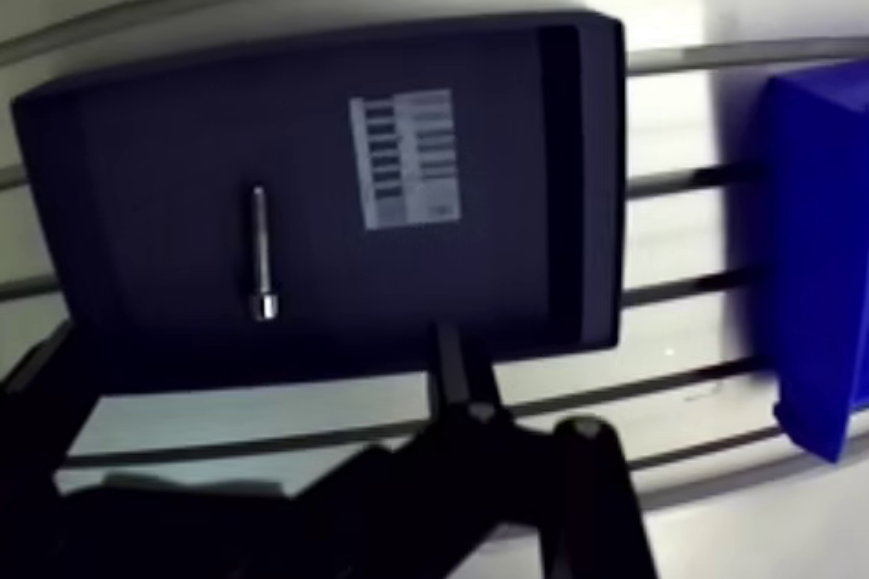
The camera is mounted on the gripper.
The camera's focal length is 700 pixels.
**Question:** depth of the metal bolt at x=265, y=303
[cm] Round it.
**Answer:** 26 centimeters

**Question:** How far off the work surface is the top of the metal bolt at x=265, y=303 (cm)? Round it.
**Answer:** 2 centimeters

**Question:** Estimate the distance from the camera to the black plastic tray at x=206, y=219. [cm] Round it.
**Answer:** 26 centimeters

